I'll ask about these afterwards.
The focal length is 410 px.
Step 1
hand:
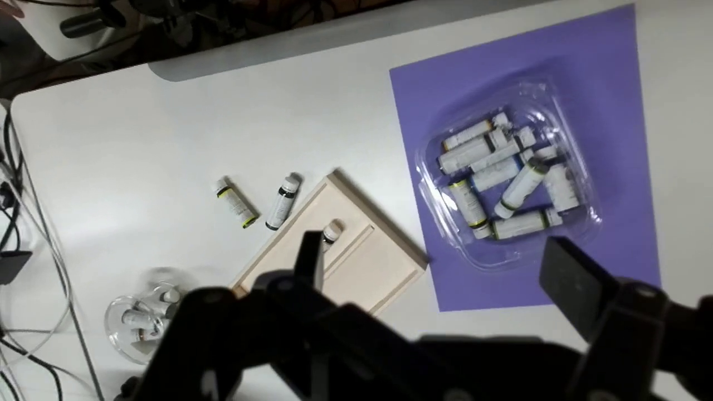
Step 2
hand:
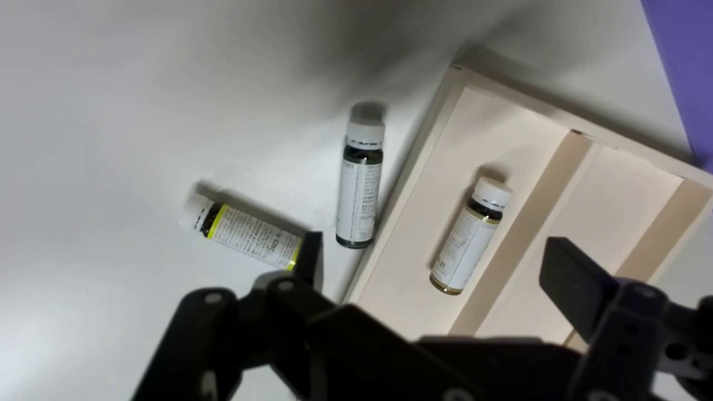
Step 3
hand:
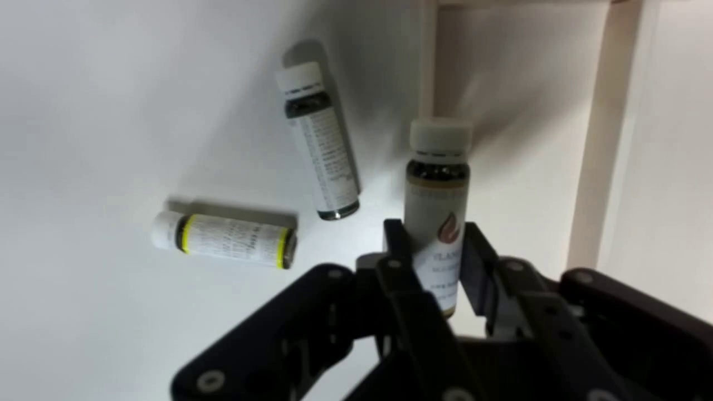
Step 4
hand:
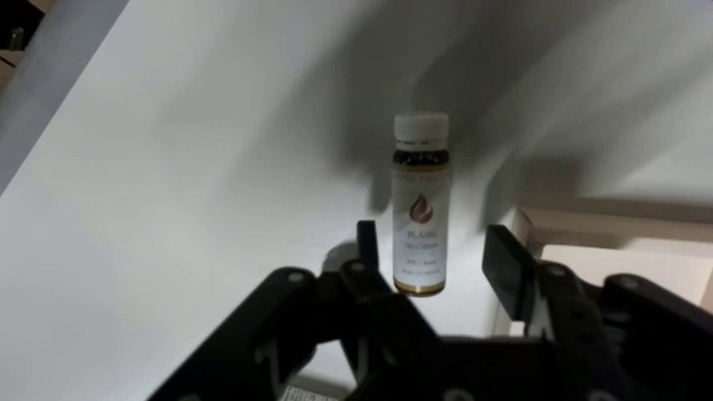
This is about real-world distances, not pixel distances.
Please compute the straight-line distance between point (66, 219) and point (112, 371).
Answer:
around 10 cm
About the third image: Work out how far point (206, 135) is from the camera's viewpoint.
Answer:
around 23 cm
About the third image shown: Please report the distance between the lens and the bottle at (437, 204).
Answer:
around 15 cm
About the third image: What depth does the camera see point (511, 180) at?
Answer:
around 22 cm
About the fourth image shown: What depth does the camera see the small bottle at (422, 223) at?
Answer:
around 16 cm
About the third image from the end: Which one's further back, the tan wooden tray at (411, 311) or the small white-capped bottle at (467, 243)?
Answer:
the tan wooden tray
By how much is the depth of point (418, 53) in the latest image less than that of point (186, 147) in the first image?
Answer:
44 cm
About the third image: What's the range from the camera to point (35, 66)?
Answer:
around 22 cm
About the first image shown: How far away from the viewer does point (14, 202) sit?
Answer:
around 74 cm
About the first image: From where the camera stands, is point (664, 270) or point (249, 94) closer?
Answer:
point (664, 270)
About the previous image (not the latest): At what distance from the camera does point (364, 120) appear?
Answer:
around 22 cm
